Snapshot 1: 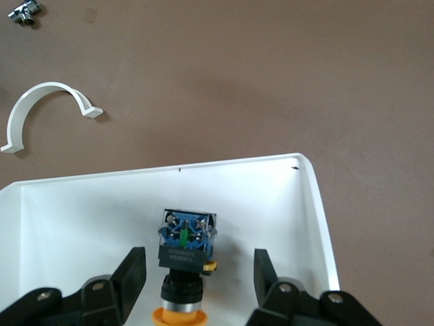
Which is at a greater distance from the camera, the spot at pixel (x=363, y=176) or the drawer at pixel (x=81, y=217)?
the spot at pixel (x=363, y=176)
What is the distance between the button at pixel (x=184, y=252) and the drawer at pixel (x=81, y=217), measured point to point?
11 cm
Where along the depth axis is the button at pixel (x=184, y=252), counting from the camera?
18 cm
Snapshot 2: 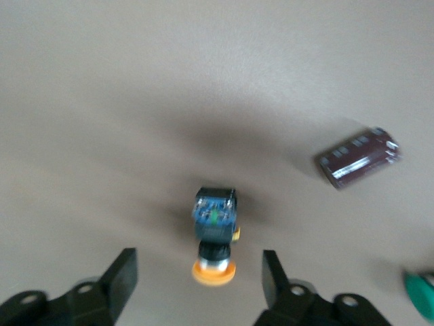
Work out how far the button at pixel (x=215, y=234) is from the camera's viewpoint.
22 cm
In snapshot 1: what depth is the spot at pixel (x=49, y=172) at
48 cm
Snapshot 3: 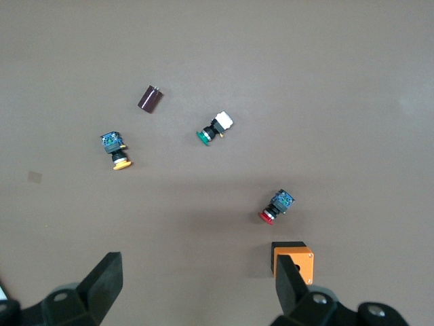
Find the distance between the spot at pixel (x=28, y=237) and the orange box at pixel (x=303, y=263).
63 cm
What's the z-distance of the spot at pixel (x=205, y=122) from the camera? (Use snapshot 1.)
44 cm
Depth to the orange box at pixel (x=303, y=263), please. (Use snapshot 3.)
55 cm
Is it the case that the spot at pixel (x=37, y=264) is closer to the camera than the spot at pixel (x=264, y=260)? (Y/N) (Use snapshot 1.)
N
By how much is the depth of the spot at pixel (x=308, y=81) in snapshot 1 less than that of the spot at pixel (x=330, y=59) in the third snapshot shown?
15 cm
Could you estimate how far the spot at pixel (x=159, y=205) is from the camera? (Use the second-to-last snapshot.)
25 cm
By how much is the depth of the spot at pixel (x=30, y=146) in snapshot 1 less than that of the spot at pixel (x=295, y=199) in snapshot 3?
11 cm
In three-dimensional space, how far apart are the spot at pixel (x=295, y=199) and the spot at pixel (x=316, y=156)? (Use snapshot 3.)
11 cm
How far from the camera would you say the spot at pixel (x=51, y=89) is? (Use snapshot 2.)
24 cm
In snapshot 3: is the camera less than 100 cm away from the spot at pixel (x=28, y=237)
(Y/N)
Y
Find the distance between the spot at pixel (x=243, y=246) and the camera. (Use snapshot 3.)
61 cm
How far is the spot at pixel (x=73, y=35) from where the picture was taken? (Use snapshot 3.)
56 cm
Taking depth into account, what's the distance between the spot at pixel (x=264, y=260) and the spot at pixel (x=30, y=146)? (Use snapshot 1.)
53 cm
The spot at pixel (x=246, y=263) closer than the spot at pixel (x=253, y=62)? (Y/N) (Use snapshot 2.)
N
